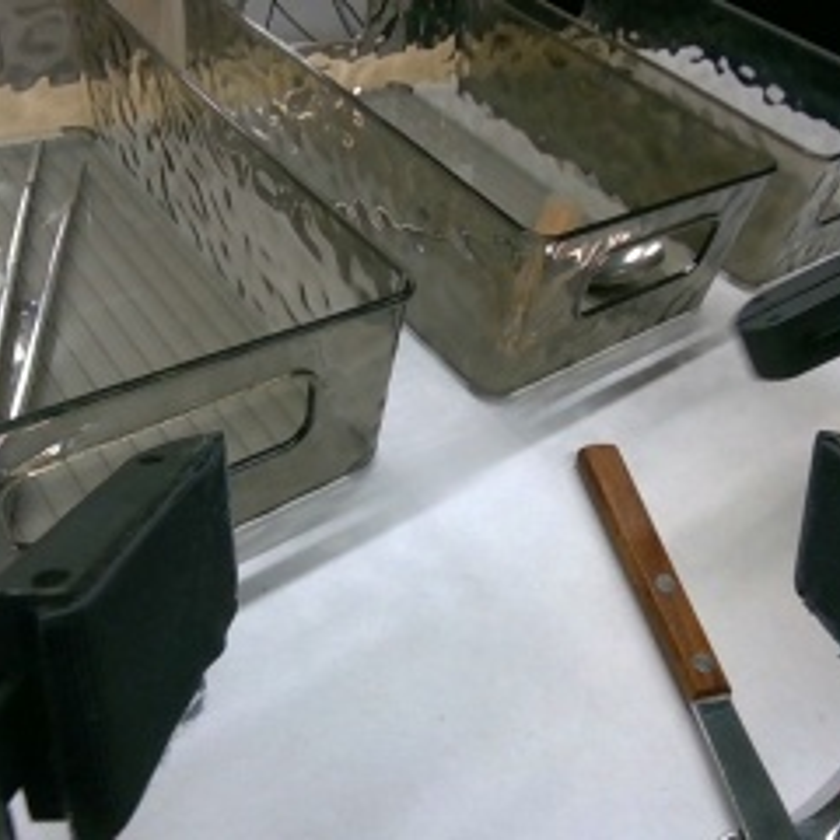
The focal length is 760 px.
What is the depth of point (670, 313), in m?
0.358
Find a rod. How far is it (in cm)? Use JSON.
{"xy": [29, 190], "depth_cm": 33.7}
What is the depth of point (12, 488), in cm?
16.8
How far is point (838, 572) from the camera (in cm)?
9.0
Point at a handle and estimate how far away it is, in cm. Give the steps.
Position in the image: (663, 596)
Edge pixels: (590, 446), (710, 698)
Span in the image = sqrt((710 - 590)^2 + (698 - 446)^2) = 279 px
Actual span: about 9.6 cm
Distance = focal length * actual span / span in the image = 760 * 9.6 / 279 = 26.2 cm
